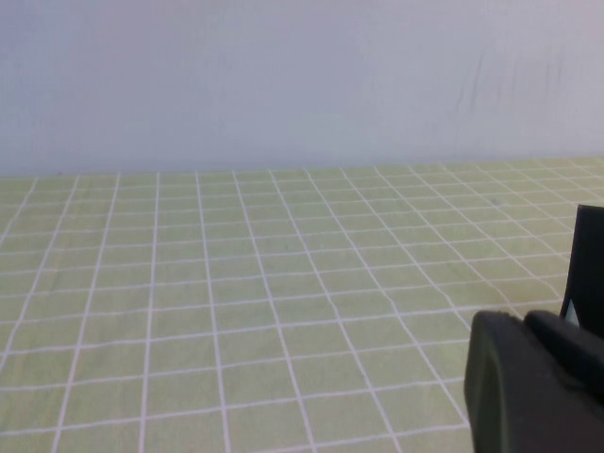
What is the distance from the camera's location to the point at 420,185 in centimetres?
77.7

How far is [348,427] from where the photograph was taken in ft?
1.181

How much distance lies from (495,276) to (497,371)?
483 mm

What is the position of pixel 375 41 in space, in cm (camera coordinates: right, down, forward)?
(10.3, -26.0, 76.9)

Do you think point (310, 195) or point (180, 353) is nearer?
point (180, 353)

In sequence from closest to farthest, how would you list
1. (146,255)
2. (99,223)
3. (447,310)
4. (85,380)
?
(85,380)
(447,310)
(146,255)
(99,223)

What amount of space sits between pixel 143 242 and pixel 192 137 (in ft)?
0.768

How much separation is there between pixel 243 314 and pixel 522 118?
59.4 centimetres

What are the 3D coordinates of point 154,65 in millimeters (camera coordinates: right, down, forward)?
(-184, -216, 732)

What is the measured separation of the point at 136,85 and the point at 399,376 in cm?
52.5

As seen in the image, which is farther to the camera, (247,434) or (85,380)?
(85,380)

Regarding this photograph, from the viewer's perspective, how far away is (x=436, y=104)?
0.828 m

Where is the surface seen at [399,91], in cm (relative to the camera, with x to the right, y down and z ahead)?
(14.3, -20.2, 80.8)

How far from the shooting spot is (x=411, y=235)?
0.627 meters

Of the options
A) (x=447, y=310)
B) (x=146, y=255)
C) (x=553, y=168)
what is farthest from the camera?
(x=553, y=168)

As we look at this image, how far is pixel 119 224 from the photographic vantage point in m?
0.643

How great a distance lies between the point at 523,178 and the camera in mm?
804

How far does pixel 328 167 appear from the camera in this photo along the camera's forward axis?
0.838 meters

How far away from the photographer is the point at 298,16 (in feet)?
2.417

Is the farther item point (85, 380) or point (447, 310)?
point (447, 310)

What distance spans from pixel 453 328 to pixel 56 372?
0.302 meters

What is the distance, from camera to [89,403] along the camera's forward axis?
378 mm

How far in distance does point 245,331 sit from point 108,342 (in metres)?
0.105
